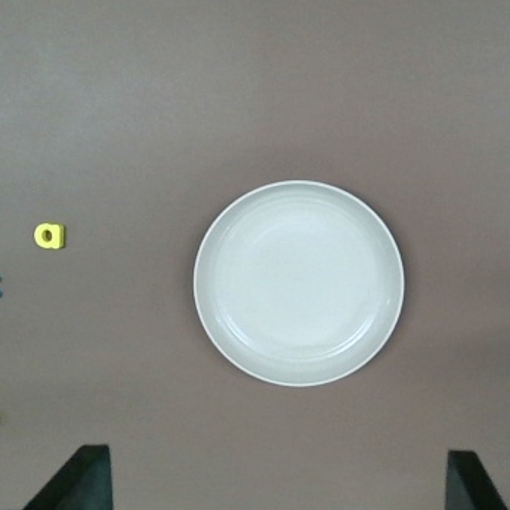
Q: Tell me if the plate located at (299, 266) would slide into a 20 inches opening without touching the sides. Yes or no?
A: yes
